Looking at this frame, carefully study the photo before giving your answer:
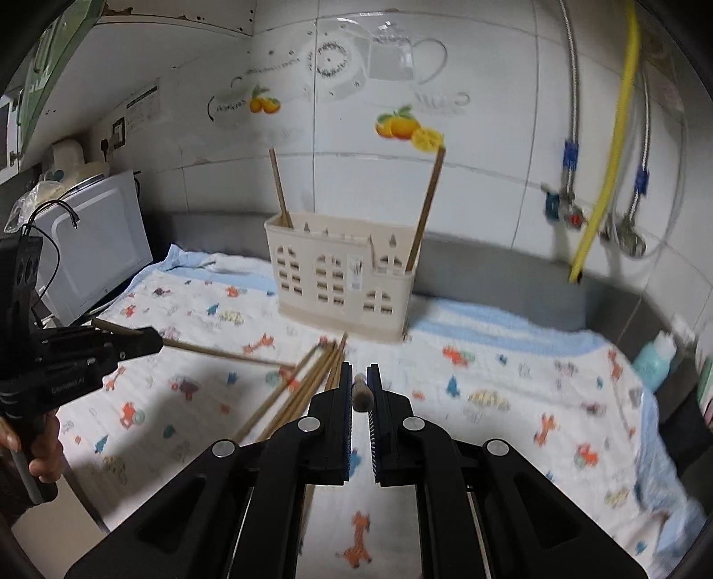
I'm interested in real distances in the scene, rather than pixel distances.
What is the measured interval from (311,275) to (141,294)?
40.2 centimetres

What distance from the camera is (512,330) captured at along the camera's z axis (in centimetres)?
38.9

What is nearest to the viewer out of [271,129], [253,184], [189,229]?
[271,129]

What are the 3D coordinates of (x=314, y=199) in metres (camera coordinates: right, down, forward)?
(-0.070, -0.174, 0.437)

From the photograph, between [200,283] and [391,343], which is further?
[200,283]

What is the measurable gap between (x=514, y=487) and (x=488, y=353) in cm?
33.5

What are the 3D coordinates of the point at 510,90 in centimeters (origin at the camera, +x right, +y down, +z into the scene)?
(21.5, -29.5, 24.7)

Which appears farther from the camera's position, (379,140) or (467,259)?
(467,259)

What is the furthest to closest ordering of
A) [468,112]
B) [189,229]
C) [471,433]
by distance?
[189,229]
[468,112]
[471,433]

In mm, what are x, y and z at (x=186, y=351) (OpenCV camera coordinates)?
(-239, 68, 331)

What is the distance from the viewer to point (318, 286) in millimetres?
347

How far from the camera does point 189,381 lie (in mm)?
291

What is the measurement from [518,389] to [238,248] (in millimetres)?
536

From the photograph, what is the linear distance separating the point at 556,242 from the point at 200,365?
556 mm

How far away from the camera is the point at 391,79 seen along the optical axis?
292mm

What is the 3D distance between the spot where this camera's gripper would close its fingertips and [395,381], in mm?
196

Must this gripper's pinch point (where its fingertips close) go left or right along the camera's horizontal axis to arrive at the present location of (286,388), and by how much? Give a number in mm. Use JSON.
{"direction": "left", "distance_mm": 81}

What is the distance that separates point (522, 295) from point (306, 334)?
345 mm

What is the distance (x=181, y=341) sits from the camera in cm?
34.8

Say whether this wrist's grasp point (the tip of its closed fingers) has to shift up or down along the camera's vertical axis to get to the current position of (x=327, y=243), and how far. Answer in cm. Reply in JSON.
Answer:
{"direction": "up", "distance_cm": 10.4}

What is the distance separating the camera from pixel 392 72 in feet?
0.936

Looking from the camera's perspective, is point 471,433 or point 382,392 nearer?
point 382,392

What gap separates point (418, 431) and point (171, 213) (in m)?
0.688

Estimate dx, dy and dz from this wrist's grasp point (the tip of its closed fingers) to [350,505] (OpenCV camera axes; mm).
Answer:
(-6, 141, 63)

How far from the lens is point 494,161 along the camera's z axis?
1.041 feet

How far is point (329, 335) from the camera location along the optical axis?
374 millimetres

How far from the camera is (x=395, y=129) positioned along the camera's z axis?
33.7cm
